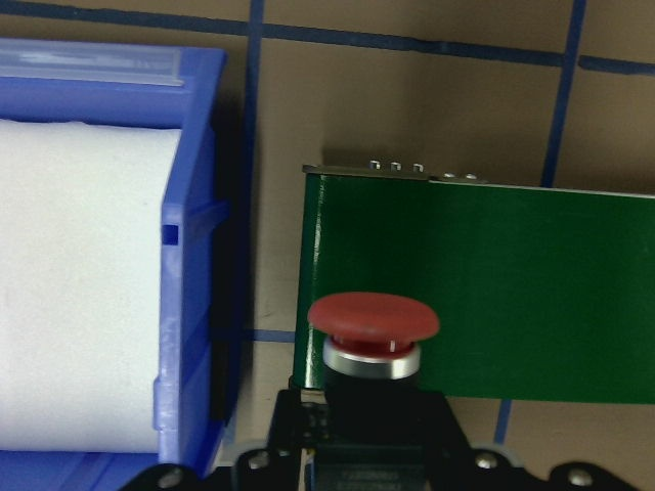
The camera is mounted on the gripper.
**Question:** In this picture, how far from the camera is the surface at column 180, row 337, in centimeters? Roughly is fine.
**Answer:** 25 cm

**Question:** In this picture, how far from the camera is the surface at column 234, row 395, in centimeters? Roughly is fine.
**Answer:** 41 cm

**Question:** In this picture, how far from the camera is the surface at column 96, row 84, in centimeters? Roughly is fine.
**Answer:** 29 cm

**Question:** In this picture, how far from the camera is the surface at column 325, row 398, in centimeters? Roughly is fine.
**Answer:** 15 cm

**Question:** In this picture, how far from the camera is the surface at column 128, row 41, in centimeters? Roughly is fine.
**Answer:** 35 cm

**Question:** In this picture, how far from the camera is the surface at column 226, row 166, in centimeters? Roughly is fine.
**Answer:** 37 cm

